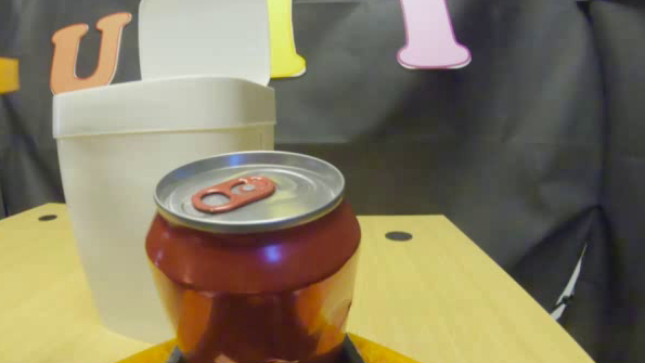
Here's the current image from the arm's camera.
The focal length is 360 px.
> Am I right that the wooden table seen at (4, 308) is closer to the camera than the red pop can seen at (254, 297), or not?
nope
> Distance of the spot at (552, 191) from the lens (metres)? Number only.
0.703
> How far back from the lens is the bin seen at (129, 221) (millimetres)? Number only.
281
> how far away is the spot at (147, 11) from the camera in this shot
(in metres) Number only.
0.399
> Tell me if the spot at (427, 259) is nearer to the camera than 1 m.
yep
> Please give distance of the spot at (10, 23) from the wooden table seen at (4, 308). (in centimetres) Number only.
122.7
